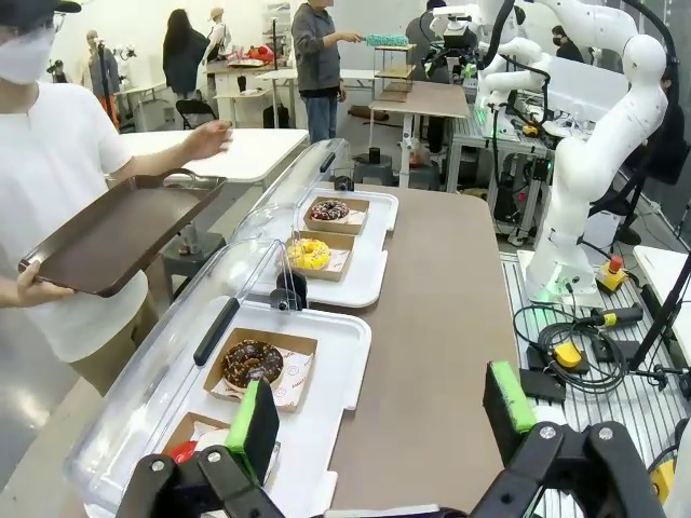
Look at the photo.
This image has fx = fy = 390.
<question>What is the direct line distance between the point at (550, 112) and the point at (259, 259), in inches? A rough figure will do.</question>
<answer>Estimated: 96 in.</answer>
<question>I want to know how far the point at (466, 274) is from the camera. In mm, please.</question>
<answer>Depth: 791 mm.</answer>
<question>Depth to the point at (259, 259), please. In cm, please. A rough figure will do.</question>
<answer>Approximately 50 cm.</answer>
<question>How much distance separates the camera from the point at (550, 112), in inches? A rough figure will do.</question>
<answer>Roughly 86 in.</answer>
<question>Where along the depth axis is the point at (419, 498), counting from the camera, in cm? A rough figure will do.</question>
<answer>42 cm or so.</answer>
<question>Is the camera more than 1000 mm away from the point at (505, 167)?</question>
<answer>yes</answer>
